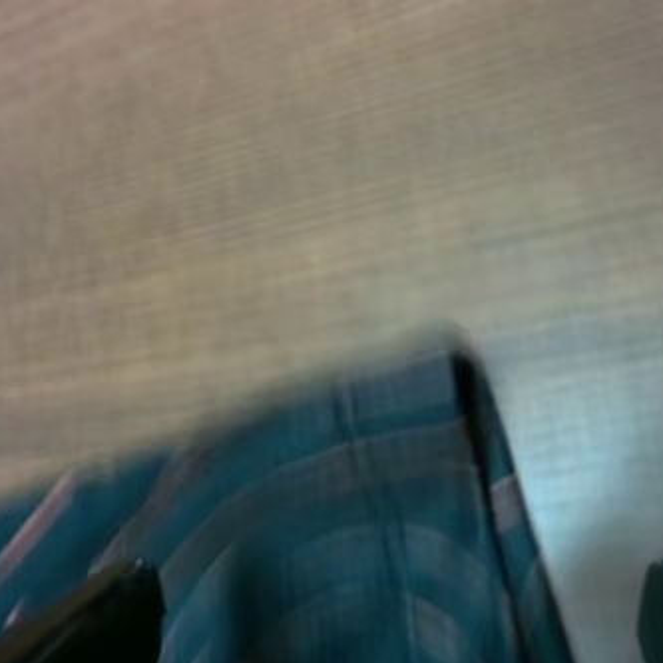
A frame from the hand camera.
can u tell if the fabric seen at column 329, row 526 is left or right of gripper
left
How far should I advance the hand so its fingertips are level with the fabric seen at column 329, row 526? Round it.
1 in
